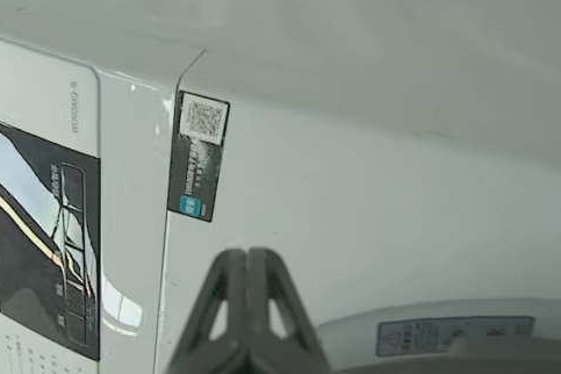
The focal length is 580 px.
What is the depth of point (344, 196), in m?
0.281
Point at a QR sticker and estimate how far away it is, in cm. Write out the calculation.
Location: (199, 158)
Opposite edges: (185, 215), (203, 96)
Size in pixels = sqrt((203 - 185)**2 + (215 - 96)**2) = 120 px
Physical size ~ 6.4 cm
Depth = focal length * physical size / size in pixels = 580 * 6.4 / 120 = 30.9 cm
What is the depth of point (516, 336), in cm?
30.3
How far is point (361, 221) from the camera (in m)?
0.286
